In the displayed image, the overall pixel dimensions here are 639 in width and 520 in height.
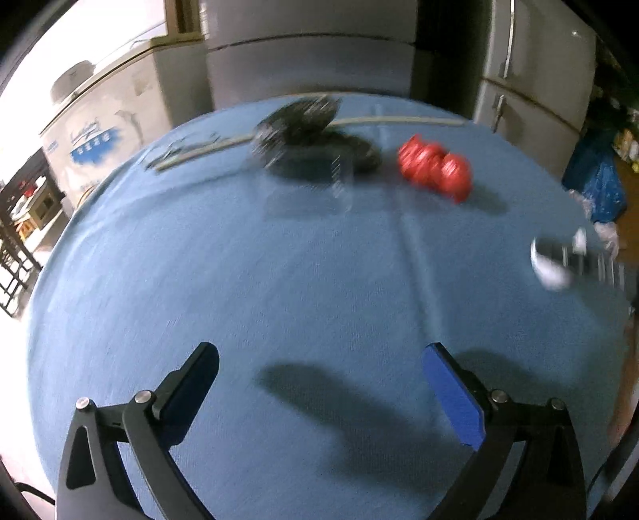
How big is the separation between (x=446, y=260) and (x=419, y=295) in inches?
1.65

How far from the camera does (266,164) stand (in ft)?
0.671

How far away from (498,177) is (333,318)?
30.6cm

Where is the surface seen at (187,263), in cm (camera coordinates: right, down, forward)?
(-9.9, -0.8, 16.8)

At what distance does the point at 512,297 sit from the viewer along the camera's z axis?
0.144 metres

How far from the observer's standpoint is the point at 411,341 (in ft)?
0.429

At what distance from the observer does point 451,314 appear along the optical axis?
5.49 inches

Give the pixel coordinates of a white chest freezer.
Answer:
(104,132)

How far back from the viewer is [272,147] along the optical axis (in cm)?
19.1

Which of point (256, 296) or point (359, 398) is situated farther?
point (256, 296)

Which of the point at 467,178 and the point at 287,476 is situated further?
the point at 467,178

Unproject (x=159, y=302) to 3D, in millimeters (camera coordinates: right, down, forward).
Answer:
(-113, 20, 148)

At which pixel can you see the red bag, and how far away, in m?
[435, 168], 0.187 m

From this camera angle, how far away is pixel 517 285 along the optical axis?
0.491ft

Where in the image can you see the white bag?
(549,268)

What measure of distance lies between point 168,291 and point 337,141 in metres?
0.191

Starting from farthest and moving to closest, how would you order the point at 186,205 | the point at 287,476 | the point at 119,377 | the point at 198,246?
the point at 186,205
the point at 198,246
the point at 119,377
the point at 287,476

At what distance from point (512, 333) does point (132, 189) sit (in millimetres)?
433

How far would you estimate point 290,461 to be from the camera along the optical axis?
0.094 m

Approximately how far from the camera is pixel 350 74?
0.487 metres
